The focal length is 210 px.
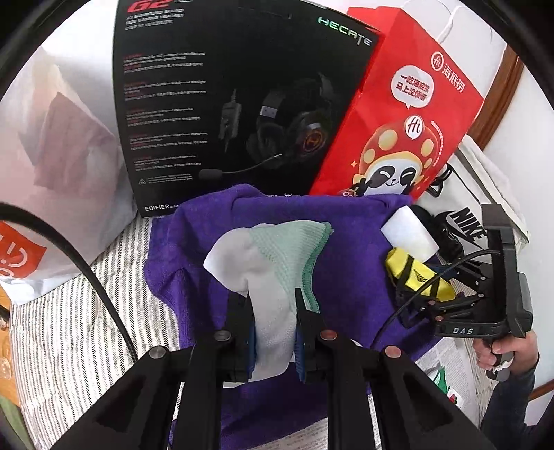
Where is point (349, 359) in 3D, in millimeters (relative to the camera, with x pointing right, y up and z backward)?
(27, -42, -63)

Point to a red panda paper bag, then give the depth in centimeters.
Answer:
(398,128), 19.4 centimeters

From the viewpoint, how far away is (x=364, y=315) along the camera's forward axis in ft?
0.680

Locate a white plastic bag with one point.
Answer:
[52, 166]

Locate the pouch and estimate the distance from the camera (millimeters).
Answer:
[419, 273], 212 millimeters

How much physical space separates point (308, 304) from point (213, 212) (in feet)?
0.441

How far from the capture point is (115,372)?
4.78 inches

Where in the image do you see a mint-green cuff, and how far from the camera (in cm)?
[296, 252], 12.3 cm

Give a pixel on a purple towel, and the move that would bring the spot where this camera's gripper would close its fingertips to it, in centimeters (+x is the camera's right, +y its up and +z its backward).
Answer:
(350, 277), offset (8.8, -0.8, -10.1)

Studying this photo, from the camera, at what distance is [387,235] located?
0.916ft

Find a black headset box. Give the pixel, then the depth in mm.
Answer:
(225, 104), 141 mm

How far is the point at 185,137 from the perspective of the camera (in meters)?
0.155

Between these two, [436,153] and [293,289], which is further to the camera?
[436,153]

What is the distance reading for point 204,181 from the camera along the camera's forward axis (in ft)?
0.664

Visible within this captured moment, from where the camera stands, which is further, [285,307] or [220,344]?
[285,307]

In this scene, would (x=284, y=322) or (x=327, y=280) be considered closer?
(x=284, y=322)

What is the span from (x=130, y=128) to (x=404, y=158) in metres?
0.308

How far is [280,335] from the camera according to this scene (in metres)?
0.096

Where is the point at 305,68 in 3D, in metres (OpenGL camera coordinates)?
(0.026, 0.138, -0.128)

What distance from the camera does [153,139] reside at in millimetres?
143

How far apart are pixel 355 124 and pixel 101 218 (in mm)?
273

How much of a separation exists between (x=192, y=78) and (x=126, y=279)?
190 millimetres

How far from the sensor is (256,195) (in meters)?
0.224
